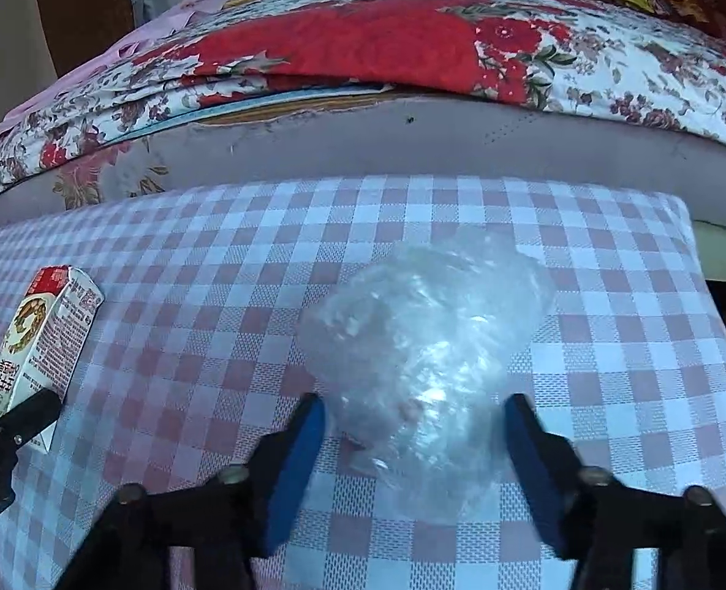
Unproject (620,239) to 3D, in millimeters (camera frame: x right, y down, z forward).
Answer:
(141, -32, 171)

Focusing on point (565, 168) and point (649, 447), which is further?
point (565, 168)

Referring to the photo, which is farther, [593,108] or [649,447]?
[593,108]

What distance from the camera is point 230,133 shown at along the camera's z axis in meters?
0.283

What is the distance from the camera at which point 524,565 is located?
9.1 centimetres

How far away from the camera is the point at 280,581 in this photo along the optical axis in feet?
0.329

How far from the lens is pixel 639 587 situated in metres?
0.073

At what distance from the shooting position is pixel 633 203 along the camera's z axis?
7.40 inches

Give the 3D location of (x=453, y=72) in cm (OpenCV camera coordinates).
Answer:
(6.0, -16.0, 22.9)

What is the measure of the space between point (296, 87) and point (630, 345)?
11.11 inches

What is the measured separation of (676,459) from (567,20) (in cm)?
34.2

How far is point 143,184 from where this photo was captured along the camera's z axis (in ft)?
1.092

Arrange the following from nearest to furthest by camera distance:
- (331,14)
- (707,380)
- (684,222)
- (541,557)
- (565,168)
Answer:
1. (541,557)
2. (707,380)
3. (684,222)
4. (565,168)
5. (331,14)

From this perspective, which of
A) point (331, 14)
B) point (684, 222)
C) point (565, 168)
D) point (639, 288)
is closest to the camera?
point (639, 288)

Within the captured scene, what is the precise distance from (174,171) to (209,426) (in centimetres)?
27.1

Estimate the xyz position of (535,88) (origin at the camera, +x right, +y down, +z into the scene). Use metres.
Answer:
(0.119, -0.150, 0.219)

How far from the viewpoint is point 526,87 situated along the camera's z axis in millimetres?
221

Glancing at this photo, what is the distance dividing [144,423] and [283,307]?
89mm

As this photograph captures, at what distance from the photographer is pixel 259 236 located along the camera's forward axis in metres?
0.212

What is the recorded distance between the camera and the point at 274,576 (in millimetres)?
102

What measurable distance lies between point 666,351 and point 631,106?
199 mm

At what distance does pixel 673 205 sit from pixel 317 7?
1.394 feet

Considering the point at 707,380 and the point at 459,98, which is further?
the point at 459,98
